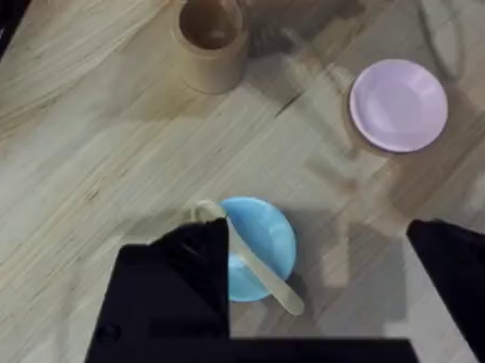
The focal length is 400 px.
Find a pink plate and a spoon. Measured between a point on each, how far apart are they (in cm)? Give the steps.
Pink plate: pixel (397, 105), depth: about 32.8 cm
Spoon: pixel (259, 271), depth: about 28.9 cm
Offset in the image plane: about 17.5 cm
Depth offset = 32.8 - 28.9 = 3.9 cm
Distance = sqrt(offset in the image plane^2 + depth offset^2) = sqrt(17.5^2 + 3.9^2) = 17.9 cm
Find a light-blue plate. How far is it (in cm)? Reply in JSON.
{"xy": [268, 230], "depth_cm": 30.6}
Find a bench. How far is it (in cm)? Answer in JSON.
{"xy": [48, 217], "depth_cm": 31.1}
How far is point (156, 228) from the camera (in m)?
0.311
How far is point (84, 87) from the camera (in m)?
0.331
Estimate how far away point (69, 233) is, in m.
0.309
